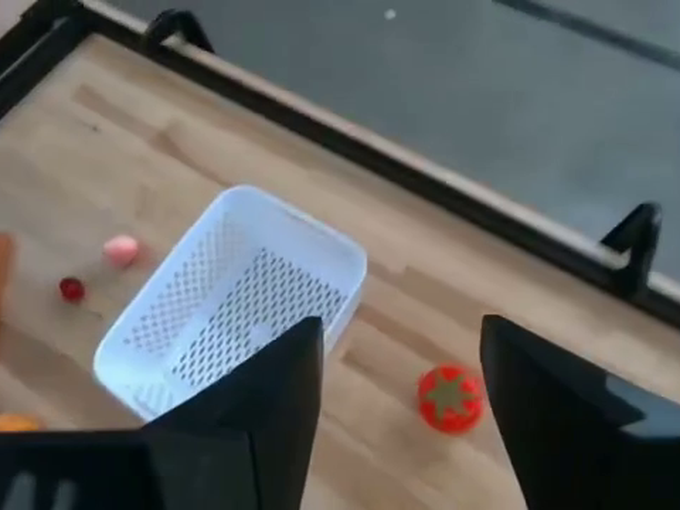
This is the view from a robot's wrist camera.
### If each half of the frame held a separate inventory, which half's inventory, left or right, would be missing the red tomato seen at column 449, row 398?
left

### Would telling the robot to swing its gripper rightward in the camera frame send it away from it or toward it, with respect to the tupperware seen at column 235, row 315?
away from it

### If the camera pans steadily, which direction, right or left, keeps the tupperware seen at column 235, row 315 in view the longest?
left

### Reading the image line by line, starting at the top like a page of text, which of the tupperware seen at column 235, row 315 or the red tomato seen at column 449, row 398 comes later?
the red tomato

